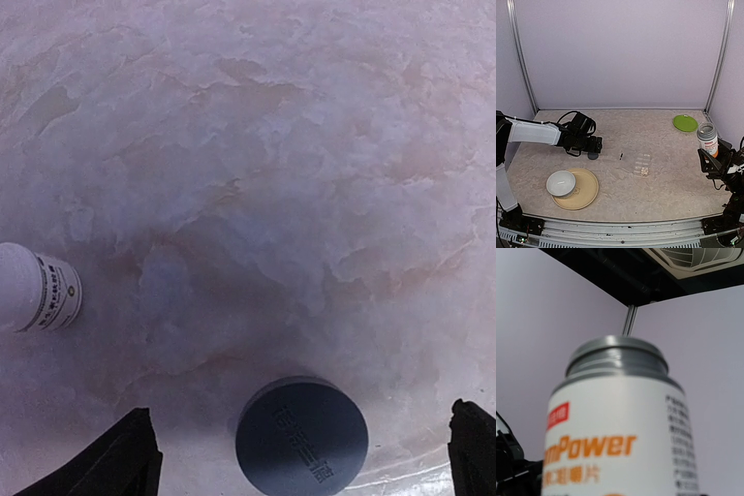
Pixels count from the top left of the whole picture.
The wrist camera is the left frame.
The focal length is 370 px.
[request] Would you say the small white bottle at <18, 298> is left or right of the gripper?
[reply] left
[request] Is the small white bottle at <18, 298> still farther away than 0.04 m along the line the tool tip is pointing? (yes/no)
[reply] no
